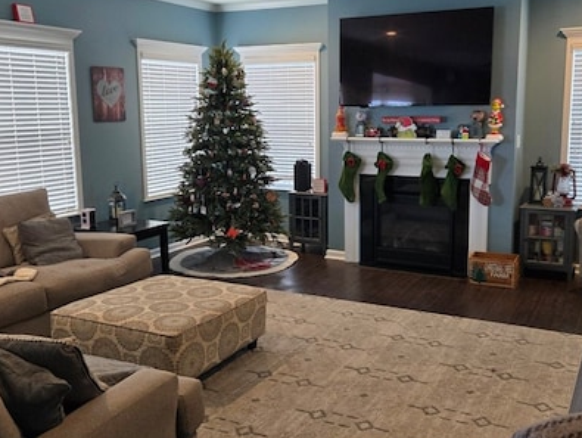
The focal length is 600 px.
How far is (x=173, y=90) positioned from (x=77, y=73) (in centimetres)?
137

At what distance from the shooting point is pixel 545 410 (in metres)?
3.07

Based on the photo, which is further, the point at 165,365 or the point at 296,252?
the point at 296,252

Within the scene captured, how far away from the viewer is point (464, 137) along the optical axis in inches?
210

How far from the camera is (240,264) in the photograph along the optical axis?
601 cm

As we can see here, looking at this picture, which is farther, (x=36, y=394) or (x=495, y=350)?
(x=495, y=350)

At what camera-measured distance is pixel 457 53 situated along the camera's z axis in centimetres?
528

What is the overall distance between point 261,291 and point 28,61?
116 inches

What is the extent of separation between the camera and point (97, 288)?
4.20m

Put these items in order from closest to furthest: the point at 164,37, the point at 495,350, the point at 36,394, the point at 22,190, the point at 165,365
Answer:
the point at 36,394, the point at 165,365, the point at 495,350, the point at 22,190, the point at 164,37

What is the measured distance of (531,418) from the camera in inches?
118

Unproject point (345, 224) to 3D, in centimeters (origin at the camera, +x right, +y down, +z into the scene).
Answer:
(57, 6, 614)

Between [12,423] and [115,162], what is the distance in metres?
4.47

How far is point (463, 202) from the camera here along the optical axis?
18.1ft

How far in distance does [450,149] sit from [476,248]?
0.95 metres

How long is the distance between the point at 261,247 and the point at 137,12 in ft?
9.13

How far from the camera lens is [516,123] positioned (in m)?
5.22

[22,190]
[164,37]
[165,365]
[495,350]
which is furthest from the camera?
[164,37]

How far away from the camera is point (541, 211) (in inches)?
208

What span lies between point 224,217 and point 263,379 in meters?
2.55

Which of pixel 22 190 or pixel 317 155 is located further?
pixel 317 155

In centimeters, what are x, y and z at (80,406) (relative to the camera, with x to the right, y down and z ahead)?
(-70, 63, 207)

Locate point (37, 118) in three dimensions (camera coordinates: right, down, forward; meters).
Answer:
(-2.16, -0.86, 5.21)
